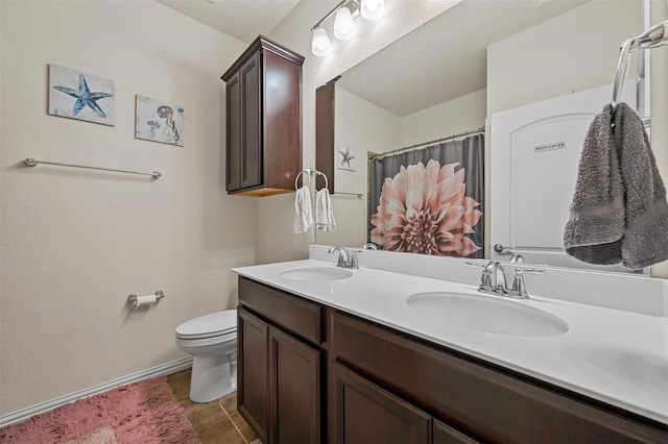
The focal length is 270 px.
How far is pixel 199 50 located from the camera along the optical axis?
2.15 metres

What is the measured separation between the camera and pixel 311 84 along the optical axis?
1.92m

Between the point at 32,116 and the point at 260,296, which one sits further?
the point at 32,116

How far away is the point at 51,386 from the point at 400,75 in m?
2.64

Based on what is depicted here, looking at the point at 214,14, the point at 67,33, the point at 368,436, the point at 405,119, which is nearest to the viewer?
the point at 368,436

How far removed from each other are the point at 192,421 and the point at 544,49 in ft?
7.57

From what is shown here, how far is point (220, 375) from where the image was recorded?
1701 millimetres

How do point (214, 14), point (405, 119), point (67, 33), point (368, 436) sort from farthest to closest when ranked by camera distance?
point (214, 14) → point (67, 33) → point (405, 119) → point (368, 436)

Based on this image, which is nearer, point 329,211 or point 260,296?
point 260,296

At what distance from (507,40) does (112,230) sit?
236cm

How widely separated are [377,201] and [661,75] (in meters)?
1.03

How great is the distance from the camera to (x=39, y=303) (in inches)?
60.7

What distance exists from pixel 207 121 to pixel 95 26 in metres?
0.80

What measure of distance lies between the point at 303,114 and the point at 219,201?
101 centimetres

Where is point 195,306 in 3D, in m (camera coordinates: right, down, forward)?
(-1.09, 0.67, 2.12)

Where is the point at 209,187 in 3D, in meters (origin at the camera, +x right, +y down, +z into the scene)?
(-1.03, -0.29, 2.22)

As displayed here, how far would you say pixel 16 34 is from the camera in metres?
1.48

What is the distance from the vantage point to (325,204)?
1744mm

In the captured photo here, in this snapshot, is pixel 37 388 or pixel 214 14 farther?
pixel 214 14

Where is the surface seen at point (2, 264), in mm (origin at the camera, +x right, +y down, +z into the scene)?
(-1787, 228, 1450)

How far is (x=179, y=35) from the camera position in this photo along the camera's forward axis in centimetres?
205

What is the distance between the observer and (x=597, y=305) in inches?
31.1

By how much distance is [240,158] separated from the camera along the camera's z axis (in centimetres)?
201
